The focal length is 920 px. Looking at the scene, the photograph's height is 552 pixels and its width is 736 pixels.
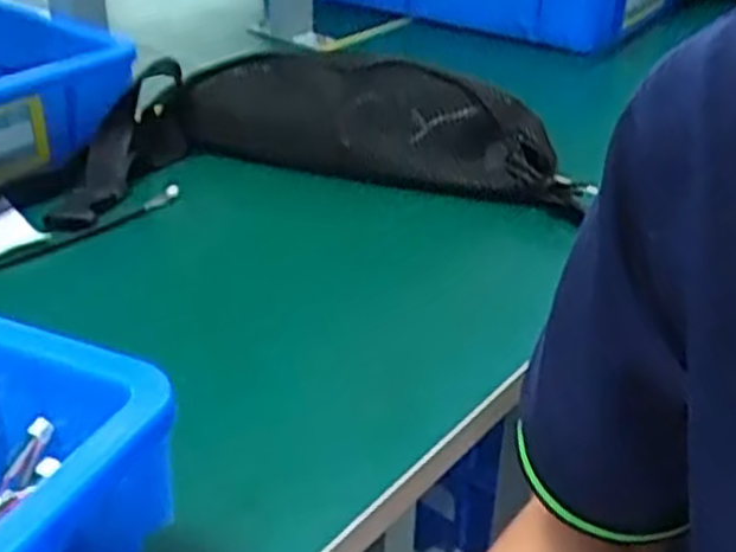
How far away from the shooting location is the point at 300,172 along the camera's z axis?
2.084 feet

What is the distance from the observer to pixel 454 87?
2.040 feet

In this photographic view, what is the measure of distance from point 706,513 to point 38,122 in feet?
1.956

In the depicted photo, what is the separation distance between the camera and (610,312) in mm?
322

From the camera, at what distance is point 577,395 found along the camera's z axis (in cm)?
34.7

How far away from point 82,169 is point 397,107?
0.703 ft

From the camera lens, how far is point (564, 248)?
592mm

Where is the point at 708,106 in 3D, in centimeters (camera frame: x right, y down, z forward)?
(10.6, -5.3, 28.2)

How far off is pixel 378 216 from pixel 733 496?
0.332 meters

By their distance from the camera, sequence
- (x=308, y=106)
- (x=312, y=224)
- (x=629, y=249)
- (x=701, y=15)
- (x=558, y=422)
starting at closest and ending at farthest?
(x=629, y=249) → (x=558, y=422) → (x=312, y=224) → (x=308, y=106) → (x=701, y=15)

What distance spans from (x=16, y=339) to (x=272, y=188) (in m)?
0.287

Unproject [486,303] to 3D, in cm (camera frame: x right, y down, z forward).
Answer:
(7.9, 1.8, 60.6)

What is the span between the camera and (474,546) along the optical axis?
958 mm

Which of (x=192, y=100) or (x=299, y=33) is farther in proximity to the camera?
(x=299, y=33)

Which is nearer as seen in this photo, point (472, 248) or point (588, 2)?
point (472, 248)

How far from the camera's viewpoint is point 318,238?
22.85 inches

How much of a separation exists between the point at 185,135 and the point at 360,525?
389 mm

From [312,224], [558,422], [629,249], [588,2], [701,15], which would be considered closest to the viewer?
[629,249]

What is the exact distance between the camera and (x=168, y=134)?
0.672 metres

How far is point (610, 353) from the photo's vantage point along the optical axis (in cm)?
32.5

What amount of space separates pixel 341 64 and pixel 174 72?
118 millimetres

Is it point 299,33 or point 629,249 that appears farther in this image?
point 299,33

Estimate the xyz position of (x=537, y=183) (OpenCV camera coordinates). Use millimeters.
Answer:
(109, -60, 585)
